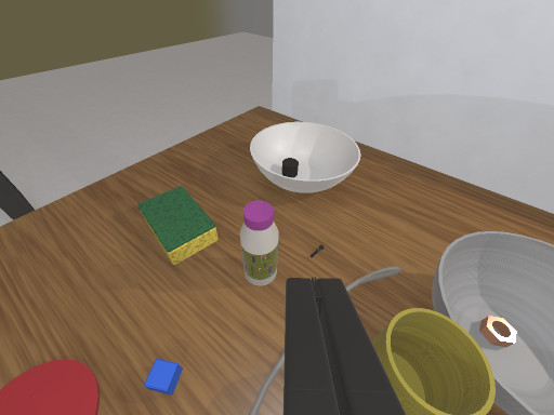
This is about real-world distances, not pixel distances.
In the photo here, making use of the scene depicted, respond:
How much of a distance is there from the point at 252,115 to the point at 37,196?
1.717 meters

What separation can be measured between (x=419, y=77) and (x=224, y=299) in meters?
0.536

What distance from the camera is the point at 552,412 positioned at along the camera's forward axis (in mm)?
221

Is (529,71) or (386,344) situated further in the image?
(529,71)

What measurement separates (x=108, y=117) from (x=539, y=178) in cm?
291.6

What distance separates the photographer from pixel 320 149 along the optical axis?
0.495 metres

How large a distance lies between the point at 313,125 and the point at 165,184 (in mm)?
299

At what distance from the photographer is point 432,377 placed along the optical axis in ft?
0.733

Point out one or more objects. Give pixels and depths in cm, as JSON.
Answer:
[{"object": "sponge", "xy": [179, 224], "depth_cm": 33.2}, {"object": "bottle", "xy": [259, 243], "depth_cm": 25.3}, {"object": "bowl", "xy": [511, 294], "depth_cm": 29.3}, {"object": "cube", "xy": [163, 376], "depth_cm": 22.2}, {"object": "mug", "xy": [435, 365], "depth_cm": 21.8}, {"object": "nut", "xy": [501, 329], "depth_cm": 27.2}]

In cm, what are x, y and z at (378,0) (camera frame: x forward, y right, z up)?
(46.4, 18.8, 38.6)

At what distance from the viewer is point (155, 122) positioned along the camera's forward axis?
2.299 meters

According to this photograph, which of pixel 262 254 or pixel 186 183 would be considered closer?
pixel 262 254

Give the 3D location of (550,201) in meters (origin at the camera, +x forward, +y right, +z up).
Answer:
(0.467, 0.512, 0.011)

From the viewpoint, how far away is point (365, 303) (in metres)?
0.298

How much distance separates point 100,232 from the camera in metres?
0.362

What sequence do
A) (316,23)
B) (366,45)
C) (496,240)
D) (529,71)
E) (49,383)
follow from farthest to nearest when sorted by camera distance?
(316,23)
(366,45)
(529,71)
(496,240)
(49,383)

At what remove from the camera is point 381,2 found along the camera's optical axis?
463mm

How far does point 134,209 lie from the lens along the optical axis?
398mm
